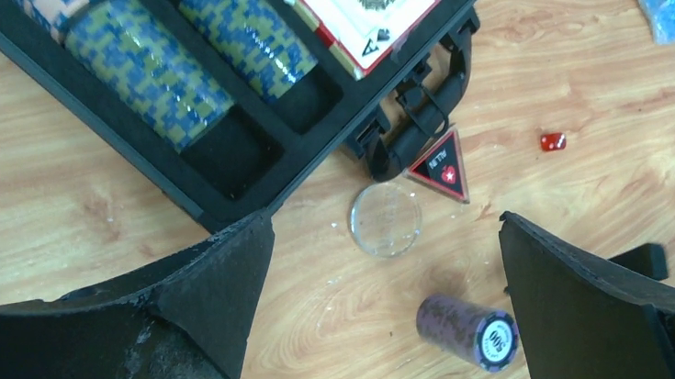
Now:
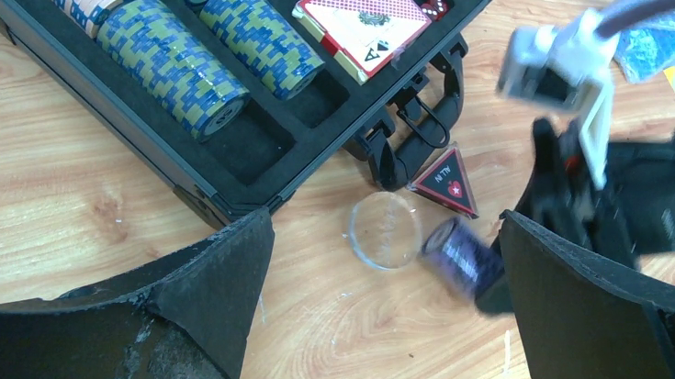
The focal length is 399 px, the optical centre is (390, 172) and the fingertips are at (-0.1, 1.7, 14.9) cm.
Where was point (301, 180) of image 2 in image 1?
[291, 190]
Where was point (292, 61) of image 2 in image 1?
[280, 67]
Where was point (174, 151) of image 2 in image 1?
[159, 172]
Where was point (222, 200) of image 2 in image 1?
[210, 218]
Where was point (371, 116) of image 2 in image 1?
[365, 116]
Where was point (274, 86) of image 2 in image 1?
[261, 91]
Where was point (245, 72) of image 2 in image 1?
[230, 74]
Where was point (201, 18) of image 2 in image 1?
[180, 11]
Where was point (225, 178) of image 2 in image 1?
[211, 197]
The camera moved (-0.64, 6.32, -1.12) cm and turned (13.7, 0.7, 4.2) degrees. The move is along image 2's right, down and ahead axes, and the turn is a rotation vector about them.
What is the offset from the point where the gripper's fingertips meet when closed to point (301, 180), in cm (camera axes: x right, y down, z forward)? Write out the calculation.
Same point in image 1: (291, 190)
Lens distortion: small
With the camera's turn undone = (291, 190) rotated by (-13.7, -0.7, -4.2) degrees = (287, 297)
Parallax in y = 297 - 180 = 117 px
Pixels from centre = 297 - 172 = 125 px
Depth = (focal length * move down - pixels from centre * move ahead) / parallax = (399 * 6.32 - 125 * (-1.12)) / 117 = (2521.68 - (-140)) / 117 = 2661.68 / 117 = 22.7 cm
Right of the camera = (x - centre x) * depth / focal length = (301 - 390) * 22.7 / 399 = -5.1 cm
Down from the camera = (y - centre y) * depth / focal length = (180 - 172) * 22.7 / 399 = 0.5 cm
From the fingertips = (right, down, depth) - fingertips = (-5.1, 0.5, 22.7) - (-0.1, 1.7, 14.9) = (-5.0, -1.2, 7.8) cm
Between the fingers? no
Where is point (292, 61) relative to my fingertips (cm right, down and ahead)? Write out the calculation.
Same point in image 1: (280, 67)
Lens distortion: small
With the camera's turn undone = (280, 67) rotated by (-13.7, -0.7, -4.2) degrees = (274, 173)
Parallax in y = 173 - 61 = 112 px
Pixels from centre = 173 - 172 = 1 px
Depth = (focal length * move down - pixels from centre * move ahead) / parallax = (399 * 6.32 - 1 * (-1.12)) / 112 = (2521.68 - (-1.12)) / 112 = 2522.8 / 112 = 22.5 cm
Right of the camera = (x - centre x) * depth / focal length = (292 - 390) * 22.5 / 399 = -5.5 cm
Down from the camera = (y - centre y) * depth / focal length = (61 - 172) * 22.5 / 399 = -6.3 cm
From the fingertips = (right, down, depth) - fingertips = (-5.5, -6.3, 22.5) - (-0.1, 1.7, 14.9) = (-5.4, -8.0, 7.6) cm
Between the fingers? no
